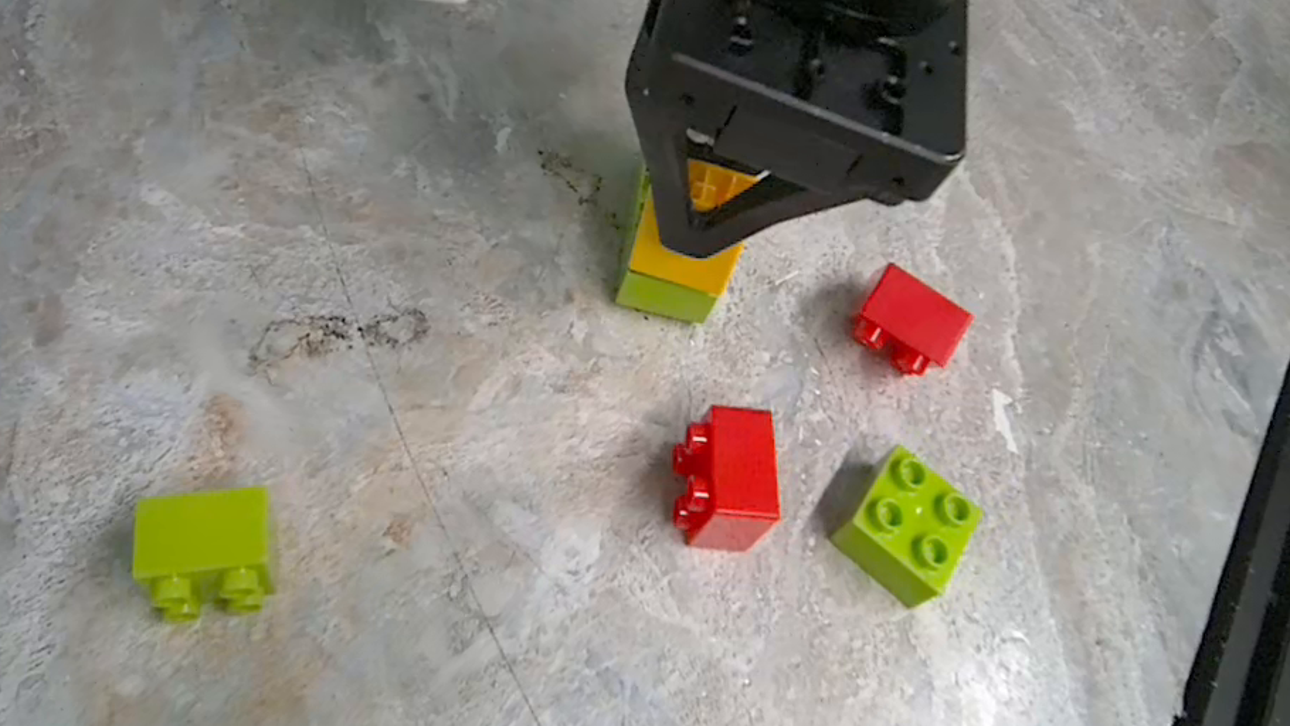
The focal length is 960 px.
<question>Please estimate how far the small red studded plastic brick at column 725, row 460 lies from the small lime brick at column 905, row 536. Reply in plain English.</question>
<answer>Taking depth into account, the small red studded plastic brick at column 725, row 460 and the small lime brick at column 905, row 536 are 6.3 centimeters apart.</answer>
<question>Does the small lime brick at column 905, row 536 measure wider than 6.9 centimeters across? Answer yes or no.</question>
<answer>No</answer>
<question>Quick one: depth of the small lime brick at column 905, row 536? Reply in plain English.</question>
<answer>The camera is separated from the small lime brick at column 905, row 536 by 29.0 centimeters.</answer>
